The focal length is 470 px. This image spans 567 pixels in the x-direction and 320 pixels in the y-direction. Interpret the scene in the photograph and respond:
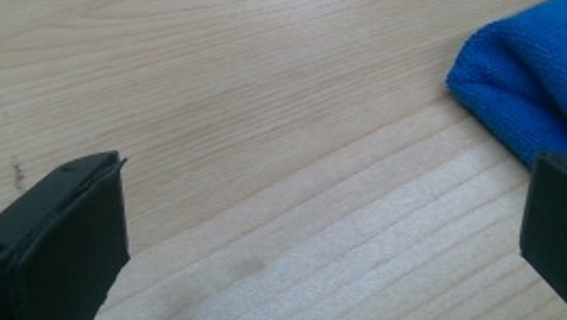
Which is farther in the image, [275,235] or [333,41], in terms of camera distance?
[333,41]

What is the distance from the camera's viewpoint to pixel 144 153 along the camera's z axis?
0.15 m

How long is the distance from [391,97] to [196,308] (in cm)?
9.8

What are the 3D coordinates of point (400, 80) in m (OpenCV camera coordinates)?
(0.043, -0.030, 0.173)

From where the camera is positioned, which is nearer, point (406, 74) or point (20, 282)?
point (20, 282)

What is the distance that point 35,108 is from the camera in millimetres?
160

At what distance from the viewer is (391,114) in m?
0.17

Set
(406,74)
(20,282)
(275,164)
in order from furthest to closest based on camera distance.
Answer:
(406,74)
(275,164)
(20,282)

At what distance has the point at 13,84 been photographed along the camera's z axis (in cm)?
16.4

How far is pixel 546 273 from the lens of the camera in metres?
0.09

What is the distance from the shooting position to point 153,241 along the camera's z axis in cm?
13.8

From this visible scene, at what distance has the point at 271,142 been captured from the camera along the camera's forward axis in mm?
157

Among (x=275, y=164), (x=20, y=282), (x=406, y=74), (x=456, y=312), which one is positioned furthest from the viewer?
(x=406, y=74)

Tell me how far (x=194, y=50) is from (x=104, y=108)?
4.0cm

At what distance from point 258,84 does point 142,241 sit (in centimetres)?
6.9

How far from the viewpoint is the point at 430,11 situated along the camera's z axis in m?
0.19

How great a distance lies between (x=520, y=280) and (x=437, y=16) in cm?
10.9

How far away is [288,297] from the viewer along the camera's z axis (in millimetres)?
131

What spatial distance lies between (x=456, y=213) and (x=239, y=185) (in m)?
0.07

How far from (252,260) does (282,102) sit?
0.193ft

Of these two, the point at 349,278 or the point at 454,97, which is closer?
the point at 349,278

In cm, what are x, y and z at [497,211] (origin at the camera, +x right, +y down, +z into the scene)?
(6.7, 1.6, 14.8)

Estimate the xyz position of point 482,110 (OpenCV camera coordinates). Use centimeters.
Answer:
(6.7, -1.7, 15.8)
